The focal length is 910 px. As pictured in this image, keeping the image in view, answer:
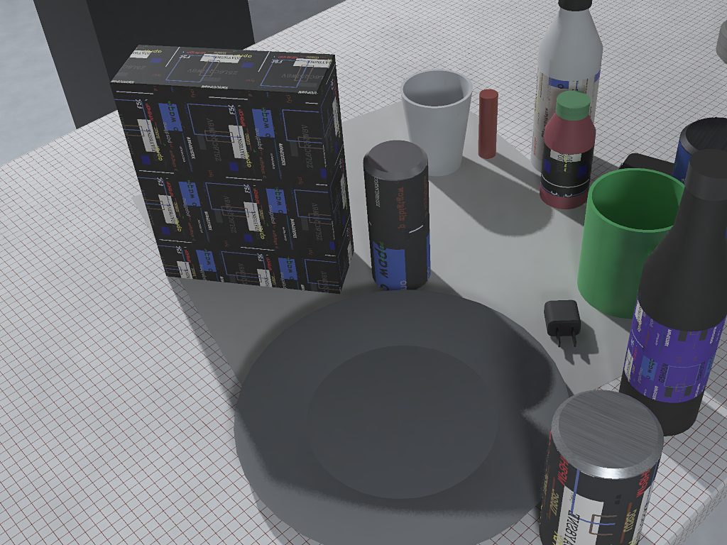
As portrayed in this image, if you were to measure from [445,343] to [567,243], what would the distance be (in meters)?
0.174

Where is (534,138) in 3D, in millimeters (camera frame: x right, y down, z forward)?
(172, -135, 919)

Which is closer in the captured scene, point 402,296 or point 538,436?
point 538,436

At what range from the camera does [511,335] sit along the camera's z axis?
75.3 centimetres

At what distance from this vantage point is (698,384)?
652 mm

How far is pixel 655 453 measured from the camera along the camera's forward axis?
534mm

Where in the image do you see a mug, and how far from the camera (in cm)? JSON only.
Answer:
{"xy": [620, 245], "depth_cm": 72.8}

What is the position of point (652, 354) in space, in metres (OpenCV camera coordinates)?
(0.201, 0.057, 0.637)

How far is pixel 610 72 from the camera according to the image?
106.3cm

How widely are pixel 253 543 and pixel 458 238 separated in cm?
35.8

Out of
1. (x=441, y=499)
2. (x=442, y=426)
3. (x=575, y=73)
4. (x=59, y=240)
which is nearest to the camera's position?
(x=441, y=499)

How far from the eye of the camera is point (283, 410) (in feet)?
2.352

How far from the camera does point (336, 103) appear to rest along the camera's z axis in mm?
743

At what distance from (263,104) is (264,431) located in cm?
24.9

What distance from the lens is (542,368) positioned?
2.376ft

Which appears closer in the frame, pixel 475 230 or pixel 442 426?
pixel 442 426

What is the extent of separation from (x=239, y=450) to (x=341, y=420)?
0.271 ft

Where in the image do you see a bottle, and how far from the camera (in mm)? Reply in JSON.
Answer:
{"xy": [568, 152], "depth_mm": 842}

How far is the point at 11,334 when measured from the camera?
0.813m
